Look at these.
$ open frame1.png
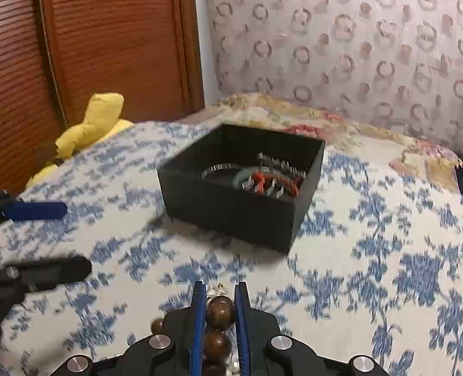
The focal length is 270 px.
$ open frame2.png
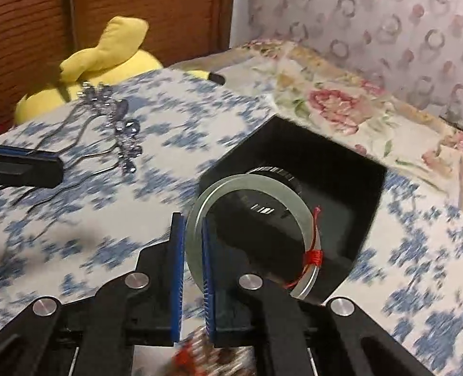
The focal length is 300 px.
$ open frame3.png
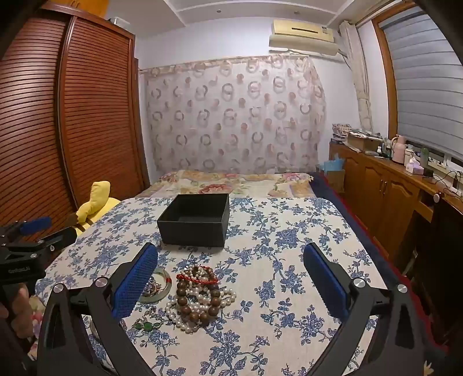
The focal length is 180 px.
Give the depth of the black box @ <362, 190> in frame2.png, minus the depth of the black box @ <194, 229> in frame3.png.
-1.7 in.
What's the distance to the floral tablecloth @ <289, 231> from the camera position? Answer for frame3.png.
14.1 in.
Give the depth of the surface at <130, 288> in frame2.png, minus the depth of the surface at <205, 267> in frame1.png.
-5.3 in.
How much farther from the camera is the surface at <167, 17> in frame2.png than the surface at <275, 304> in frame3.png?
30.4 in.
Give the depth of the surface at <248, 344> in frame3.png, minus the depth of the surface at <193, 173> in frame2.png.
-5.8 in.
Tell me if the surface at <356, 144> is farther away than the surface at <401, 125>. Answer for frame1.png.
Nope.
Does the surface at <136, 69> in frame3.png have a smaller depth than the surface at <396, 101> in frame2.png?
Nope.
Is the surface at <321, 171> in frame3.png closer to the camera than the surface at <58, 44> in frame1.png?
Nope.
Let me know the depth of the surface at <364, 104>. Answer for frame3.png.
56.2 in.
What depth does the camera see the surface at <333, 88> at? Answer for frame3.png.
67.3 in.
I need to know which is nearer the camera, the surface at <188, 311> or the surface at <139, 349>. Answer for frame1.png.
The surface at <139, 349>.
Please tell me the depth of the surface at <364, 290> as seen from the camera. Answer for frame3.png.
2.1 in.
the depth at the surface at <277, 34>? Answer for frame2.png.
79.7 in.
